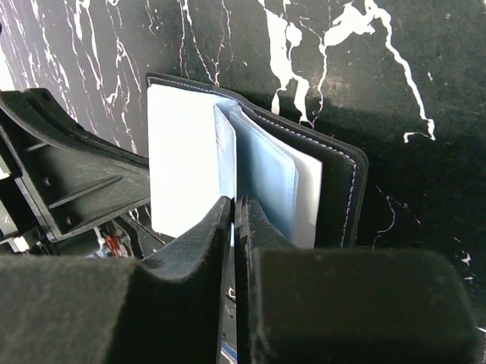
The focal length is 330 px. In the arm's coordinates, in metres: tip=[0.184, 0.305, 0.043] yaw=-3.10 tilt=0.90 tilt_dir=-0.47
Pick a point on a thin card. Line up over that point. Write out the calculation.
Thin card: at (224, 152)
Spot straight below the gripper: (234, 201)
Offset right in the picture ≈ -0.026 m
Offset up in the picture ≈ 0.009 m
Picture right, in the arm's axes = (cos(yaw), sin(yaw)) = (cos(-3.10), sin(-3.10)) = (-0.999, -0.042)
Picture up, in the arm's axes = (-sin(yaw), cos(yaw)) = (0.042, -0.999)
Move = offset right × picture right + offset up × picture up = -0.026 × (-0.999, -0.042) + 0.009 × (0.042, -0.999) = (0.026, -0.008) m
Goal = tip + move = (0.184, 0.305) + (0.026, -0.008) = (0.210, 0.297) m
Distance to move = √(0.026² + (-0.008)²) = 0.027 m
Already lined up (within 0.02 m)? 0.027 ≥ 0.02, so no
